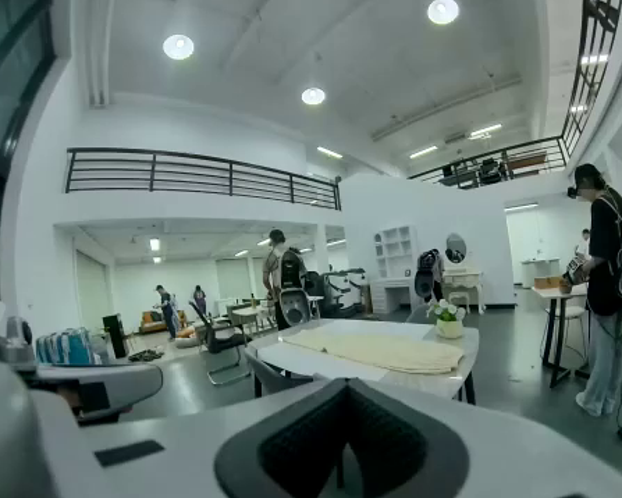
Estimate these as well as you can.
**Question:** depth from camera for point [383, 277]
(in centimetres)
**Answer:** 484.1 cm.

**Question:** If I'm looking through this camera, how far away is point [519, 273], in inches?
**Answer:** 159.9 in.

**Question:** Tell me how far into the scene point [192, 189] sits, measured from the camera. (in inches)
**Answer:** 158.8 in.

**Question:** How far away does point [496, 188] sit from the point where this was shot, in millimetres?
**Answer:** 4031 mm.

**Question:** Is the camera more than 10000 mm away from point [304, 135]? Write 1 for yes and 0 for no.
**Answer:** 0

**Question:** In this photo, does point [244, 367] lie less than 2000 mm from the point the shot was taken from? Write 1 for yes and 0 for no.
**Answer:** 0

